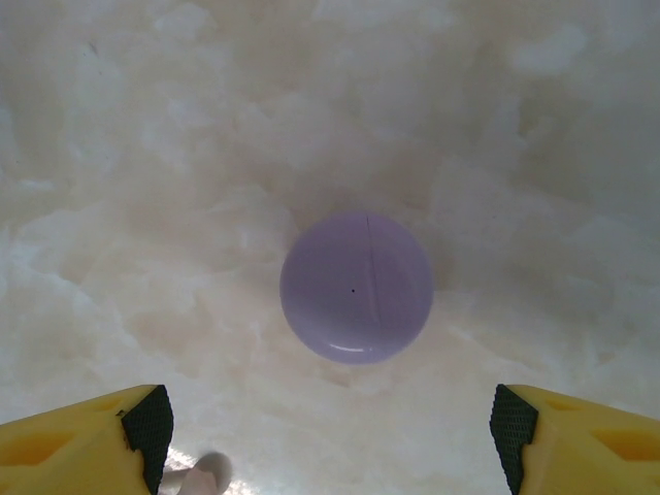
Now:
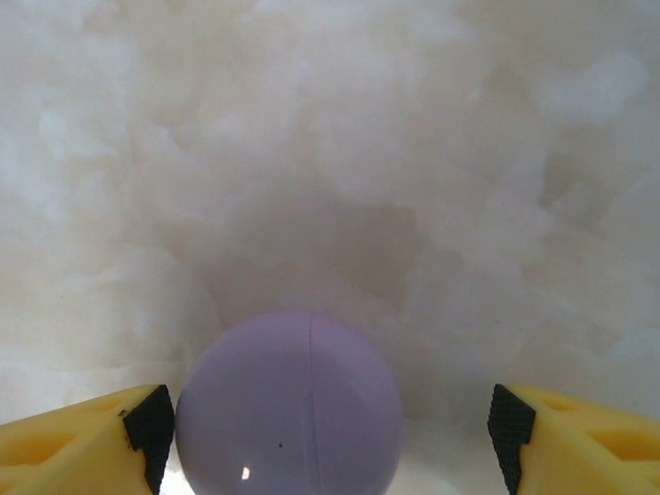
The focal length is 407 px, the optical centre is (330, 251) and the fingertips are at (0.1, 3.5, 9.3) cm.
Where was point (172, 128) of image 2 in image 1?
[259, 102]
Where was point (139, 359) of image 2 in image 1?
[244, 263]
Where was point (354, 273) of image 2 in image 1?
[391, 191]
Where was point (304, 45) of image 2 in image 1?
[347, 39]
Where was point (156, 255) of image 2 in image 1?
[252, 191]
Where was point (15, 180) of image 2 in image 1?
[152, 148]
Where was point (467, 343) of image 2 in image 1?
[474, 234]
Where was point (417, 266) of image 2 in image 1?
[435, 182]
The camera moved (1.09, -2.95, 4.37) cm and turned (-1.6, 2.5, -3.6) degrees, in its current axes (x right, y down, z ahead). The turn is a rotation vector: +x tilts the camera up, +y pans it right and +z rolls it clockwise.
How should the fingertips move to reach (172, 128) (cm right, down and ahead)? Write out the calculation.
In image 1: (259, 102)
Lens distortion: small
Corrected for the turn = (259, 102) rotated by (1.6, -2.5, 3.6) degrees = (250, 83)
Shift in x = 250 - 172 = 78 px
Pixels from centre = 250 - 330 = -80 px
Depth = (focal length · move right - pixels from centre · move ahead) / shift = (407 · 1.09 - (-80) · 4.37) / 78 = (443.63 - (-349.6)) / 78 = 793.23 / 78 = 10.2 cm
Right of the camera = (x - centre x) · depth / focal length = (172 - 330) · 10.2 / 407 = -4.0 cm
Down from the camera = (y - centre y) · depth / focal length = (128 - 251) · 10.2 / 407 = -3.1 cm
Offset = (right, down, depth) - fingertips = (-4.0, -3.1, 10.2) - (0.1, 3.5, 9.3) = (-4.1, -6.6, 0.9) cm
Would the fingertips close on that exact spot? no
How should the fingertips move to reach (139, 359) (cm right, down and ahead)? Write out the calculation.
In image 1: (244, 263)
Lens distortion: small
Corrected for the turn = (244, 263) rotated by (1.6, -2.5, 3.6) degrees = (225, 246)
Shift in y = 246 - 359 = -113 px
Pixels from centre = 246 - 251 = -5 px
Depth = (focal length · move down - pixels from centre · move ahead) / shift = (407 · (-2.95) - (-5) · 4.37) / (-113) = (-1200.65 - (-21.85)) / (-113) = -1178.8 / (-113) = 10.4 cm
Right of the camera = (x - centre x) · depth / focal length = (139 - 330) · 10.4 / 407 = -4.9 cm
Down from the camera = (y - centre y) · depth / focal length = (359 - 251) · 10.4 / 407 = 2.8 cm
Offset = (right, down, depth) - fingertips = (-4.9, 2.8, 10.4) - (0.1, 3.5, 9.3) = (-5.0, -0.7, 1.1) cm
Would the fingertips close on that exact spot? maybe
